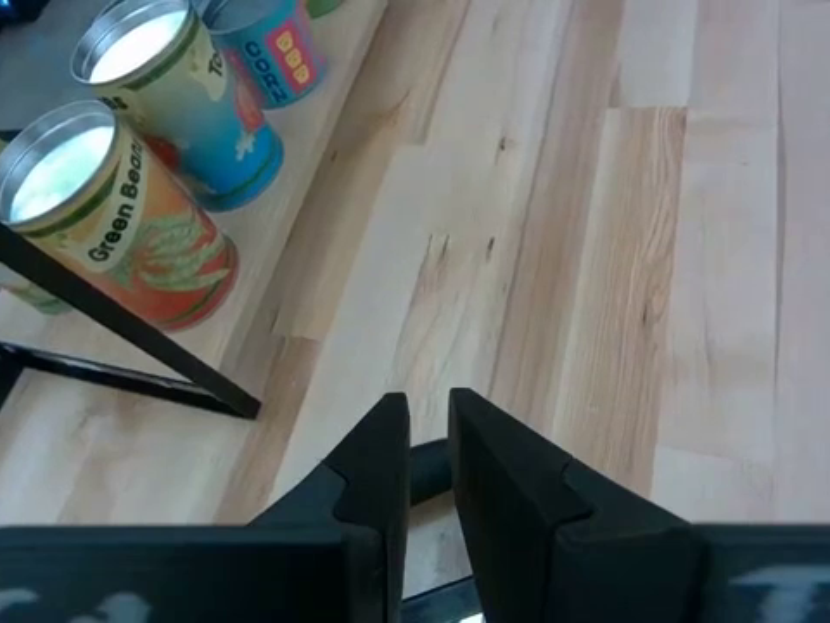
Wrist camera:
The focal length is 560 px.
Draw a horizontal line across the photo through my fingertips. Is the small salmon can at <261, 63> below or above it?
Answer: Above.
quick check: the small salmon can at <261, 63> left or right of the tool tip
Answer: Left.
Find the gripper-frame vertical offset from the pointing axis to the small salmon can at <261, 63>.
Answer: 8.5 cm up.
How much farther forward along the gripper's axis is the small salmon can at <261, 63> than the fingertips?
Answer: 27.7 cm.
